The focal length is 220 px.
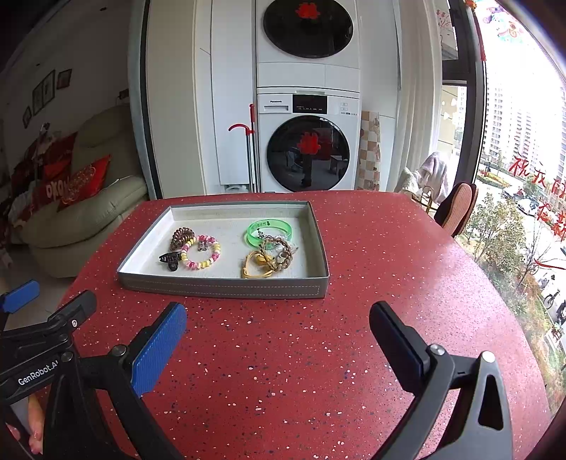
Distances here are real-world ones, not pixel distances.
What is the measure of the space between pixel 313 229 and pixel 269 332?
0.186 metres

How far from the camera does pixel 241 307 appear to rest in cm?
25.4

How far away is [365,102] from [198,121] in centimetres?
103.9

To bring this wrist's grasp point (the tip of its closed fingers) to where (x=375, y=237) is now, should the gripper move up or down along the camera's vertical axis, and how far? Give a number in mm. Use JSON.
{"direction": "up", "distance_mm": 45}

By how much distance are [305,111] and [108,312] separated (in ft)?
4.083

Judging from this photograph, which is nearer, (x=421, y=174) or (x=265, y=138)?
(x=421, y=174)

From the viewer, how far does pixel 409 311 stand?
0.232m

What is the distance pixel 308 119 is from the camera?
3.565 feet

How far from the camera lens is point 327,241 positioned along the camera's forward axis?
0.363 metres

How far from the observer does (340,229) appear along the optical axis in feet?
1.307

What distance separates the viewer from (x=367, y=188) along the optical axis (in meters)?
1.360

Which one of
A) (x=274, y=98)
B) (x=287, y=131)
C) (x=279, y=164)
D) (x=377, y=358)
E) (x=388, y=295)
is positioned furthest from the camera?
(x=279, y=164)

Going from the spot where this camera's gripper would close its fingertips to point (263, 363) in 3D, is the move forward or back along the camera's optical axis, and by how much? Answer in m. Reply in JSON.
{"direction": "forward", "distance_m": 0.064}

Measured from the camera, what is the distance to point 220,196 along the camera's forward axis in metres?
0.539

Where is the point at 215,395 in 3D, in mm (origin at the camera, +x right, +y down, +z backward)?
(-58, 144, -161)

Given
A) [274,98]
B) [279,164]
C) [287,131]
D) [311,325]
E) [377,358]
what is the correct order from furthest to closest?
[279,164]
[287,131]
[274,98]
[311,325]
[377,358]

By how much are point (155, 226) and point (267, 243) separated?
0.217 metres

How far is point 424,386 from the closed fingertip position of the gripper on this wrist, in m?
0.095

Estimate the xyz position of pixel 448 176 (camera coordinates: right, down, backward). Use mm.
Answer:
(743, -283, -694)

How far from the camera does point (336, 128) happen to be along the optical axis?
1112mm

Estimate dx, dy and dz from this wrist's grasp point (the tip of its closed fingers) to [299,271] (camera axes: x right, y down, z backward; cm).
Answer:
(3.1, 0.5, -17.0)

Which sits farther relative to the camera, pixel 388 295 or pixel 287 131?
pixel 287 131

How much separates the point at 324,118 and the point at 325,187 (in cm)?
44.0

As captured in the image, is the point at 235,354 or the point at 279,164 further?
the point at 279,164

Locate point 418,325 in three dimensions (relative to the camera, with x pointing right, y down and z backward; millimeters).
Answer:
(175, 103, -212)

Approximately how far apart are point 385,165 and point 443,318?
1437 millimetres

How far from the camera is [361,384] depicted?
166mm
